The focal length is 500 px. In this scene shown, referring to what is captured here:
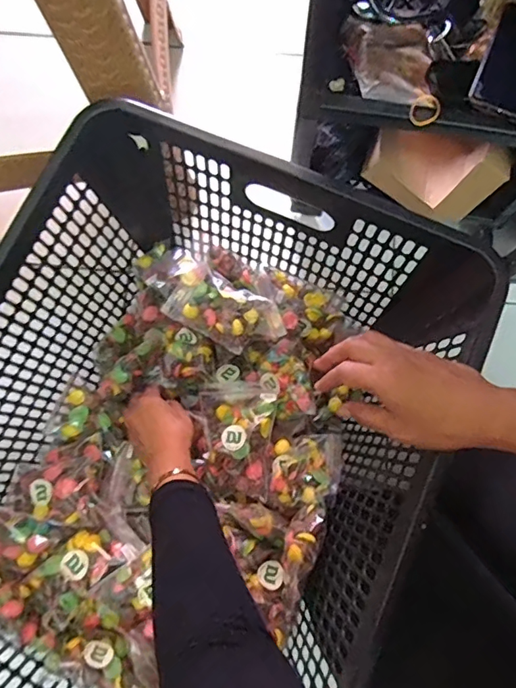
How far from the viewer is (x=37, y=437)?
0.608 m

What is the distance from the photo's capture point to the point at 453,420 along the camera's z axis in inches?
14.75

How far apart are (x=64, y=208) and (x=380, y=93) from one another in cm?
34.7

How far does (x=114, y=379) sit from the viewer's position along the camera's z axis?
2.103 ft

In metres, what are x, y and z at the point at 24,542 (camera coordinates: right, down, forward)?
(-0.250, 0.213, 0.539)

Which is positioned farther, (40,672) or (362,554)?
(40,672)

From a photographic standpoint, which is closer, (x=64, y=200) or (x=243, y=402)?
(x=64, y=200)

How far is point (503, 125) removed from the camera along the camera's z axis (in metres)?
0.513

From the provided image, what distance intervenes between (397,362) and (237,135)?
674 millimetres

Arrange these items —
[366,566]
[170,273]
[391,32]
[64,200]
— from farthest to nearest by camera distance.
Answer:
[170,273] > [391,32] > [64,200] > [366,566]

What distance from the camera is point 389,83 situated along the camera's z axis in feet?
1.755

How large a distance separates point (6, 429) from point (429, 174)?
64.4cm

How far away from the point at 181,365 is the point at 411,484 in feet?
1.092

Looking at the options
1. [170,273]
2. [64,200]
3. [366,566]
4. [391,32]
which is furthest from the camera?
[170,273]

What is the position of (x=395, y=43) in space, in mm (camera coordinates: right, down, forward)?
(149, -325, 542)

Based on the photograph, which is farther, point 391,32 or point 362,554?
point 391,32

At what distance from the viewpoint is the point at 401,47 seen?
21.40 inches

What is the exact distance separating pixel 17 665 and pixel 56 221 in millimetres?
449

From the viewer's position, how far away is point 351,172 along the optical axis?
2.115ft

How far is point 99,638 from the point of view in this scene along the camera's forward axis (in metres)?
0.537

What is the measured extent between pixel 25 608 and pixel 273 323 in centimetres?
41.1

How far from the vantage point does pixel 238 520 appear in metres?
0.581

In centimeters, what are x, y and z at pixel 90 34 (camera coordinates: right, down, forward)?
(-15.4, -28.5, 46.2)
